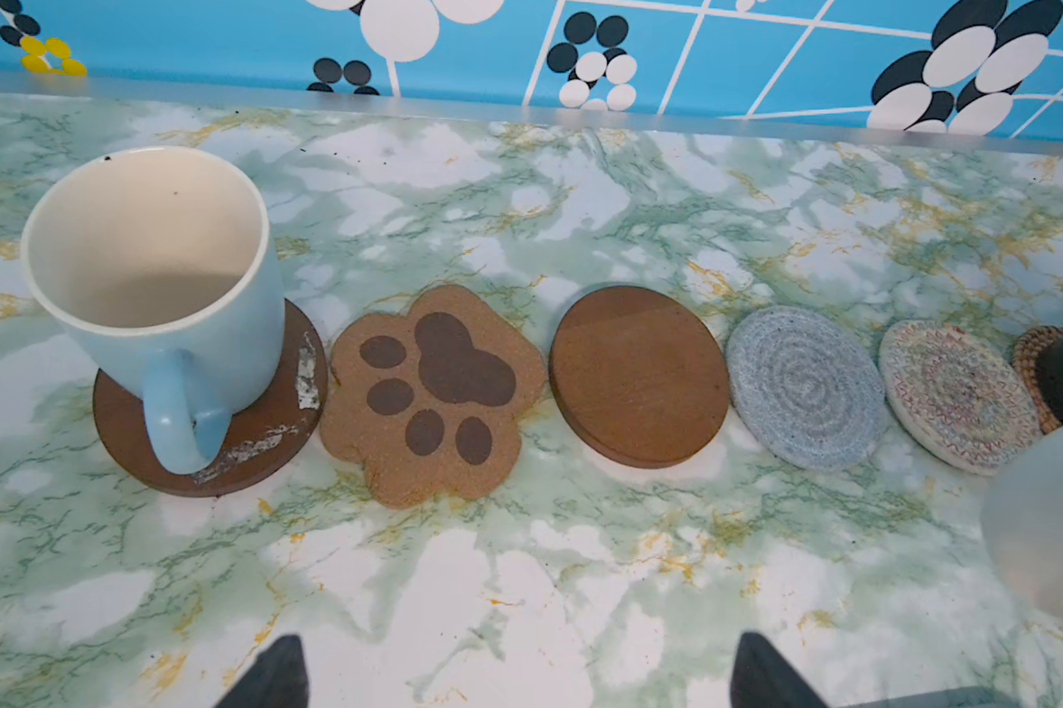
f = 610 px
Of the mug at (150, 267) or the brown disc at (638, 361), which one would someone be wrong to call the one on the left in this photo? the brown disc
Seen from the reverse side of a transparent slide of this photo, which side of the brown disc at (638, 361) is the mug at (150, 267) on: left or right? right
